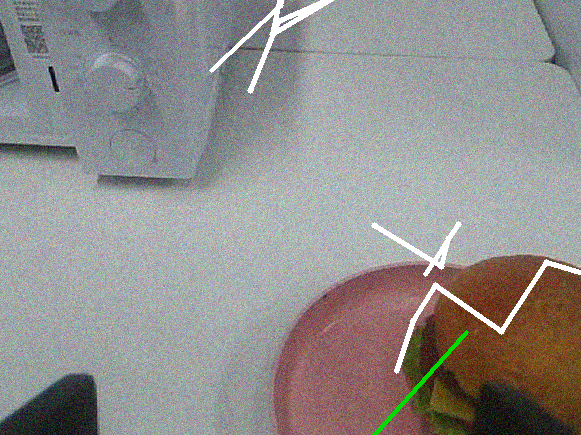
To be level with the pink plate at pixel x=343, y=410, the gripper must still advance 218 millimeters.
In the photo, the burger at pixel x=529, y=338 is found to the right of the gripper.
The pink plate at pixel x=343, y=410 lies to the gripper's right.
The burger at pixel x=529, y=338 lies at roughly 308 millimeters from the camera.
